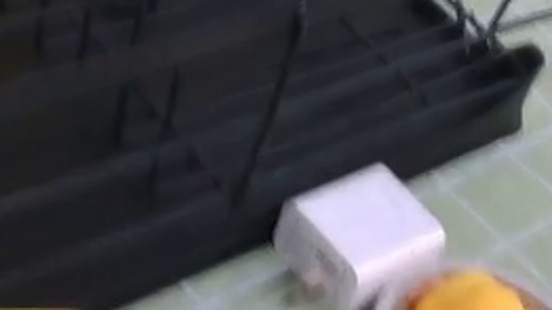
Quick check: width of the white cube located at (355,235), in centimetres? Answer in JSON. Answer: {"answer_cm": 6.3}
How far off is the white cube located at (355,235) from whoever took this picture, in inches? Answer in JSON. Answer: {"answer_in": 20.8}
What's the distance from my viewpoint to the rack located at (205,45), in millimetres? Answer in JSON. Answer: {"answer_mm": 423}
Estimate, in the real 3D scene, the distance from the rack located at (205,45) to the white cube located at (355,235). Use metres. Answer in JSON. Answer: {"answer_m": 0.136}
